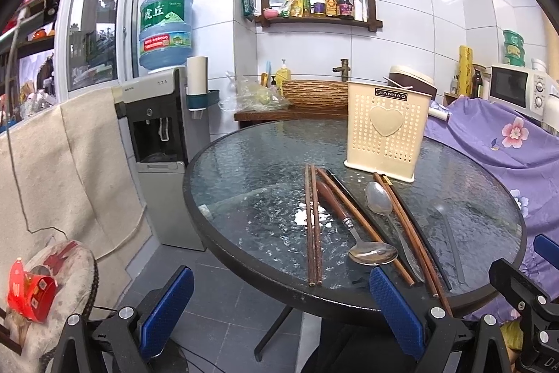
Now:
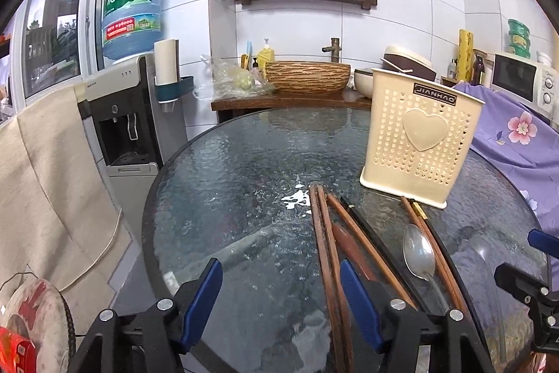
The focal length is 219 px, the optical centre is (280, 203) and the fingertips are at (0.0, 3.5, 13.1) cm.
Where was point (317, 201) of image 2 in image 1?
[308, 171]
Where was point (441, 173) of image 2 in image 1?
[404, 153]
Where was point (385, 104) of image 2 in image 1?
[356, 105]
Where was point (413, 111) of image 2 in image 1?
[375, 108]
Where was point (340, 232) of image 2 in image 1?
[321, 184]
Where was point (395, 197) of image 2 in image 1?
[370, 174]
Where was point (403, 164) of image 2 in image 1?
[374, 148]
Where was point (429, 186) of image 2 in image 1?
[396, 164]
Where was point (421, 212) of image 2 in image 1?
[388, 181]
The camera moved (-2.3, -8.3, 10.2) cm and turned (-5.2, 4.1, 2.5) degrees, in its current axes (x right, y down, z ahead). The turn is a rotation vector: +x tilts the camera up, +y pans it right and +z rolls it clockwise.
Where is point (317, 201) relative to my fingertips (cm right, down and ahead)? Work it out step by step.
Same point in image 1: (308, 171)
Lens distortion: small
With the camera's turn undone = (308, 171) rotated by (5.2, -4.1, -2.5) degrees = (291, 150)
Parallax in y = 150 - 201 = -51 px
Pixels from centre = 150 - 203 = -53 px
Depth = (focal length * move down - pixels from centre * move ahead) / parallax = (219 * (-8.3) - (-53) * 10.2) / (-51) = (-1817.7 - (-540.6)) / (-51) = -1277.1 / (-51) = 25.0 cm
Right of the camera = (x - centre x) * depth / focal length = (317 - 280) * 25.0 / 219 = 4.2 cm
Down from the camera = (y - centre y) * depth / focal length = (201 - 203) * 25.0 / 219 = -0.2 cm
Offset = (right, down, depth) - fingertips = (4.2, -0.2, 25.0) - (0.0, 3.5, 13.1) = (4.2, -3.7, 11.9) cm
If I closed now, would that point be between the fingertips? no
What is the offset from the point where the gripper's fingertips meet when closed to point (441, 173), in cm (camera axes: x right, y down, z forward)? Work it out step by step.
Same point in image 1: (404, 153)
Lens distortion: too large to triangulate
Estimated depth ~ 21.7 cm
Right of the camera ~ 20.2 cm
Down from the camera ~ -3.8 cm
Offset = (right, down, depth) - fingertips = (20.2, -3.8, 21.7) - (0.0, 3.5, 13.1) = (20.2, -7.3, 8.6) cm
If I closed now, would that point be between the fingertips? no
